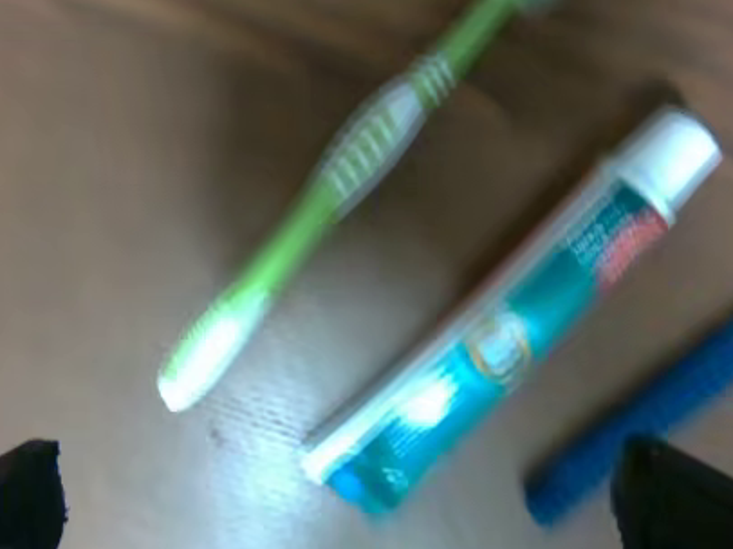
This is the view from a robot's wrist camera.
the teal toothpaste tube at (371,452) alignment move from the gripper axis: right by 0.6 inches, then down by 2.2 inches
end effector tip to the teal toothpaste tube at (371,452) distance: 3.3 inches
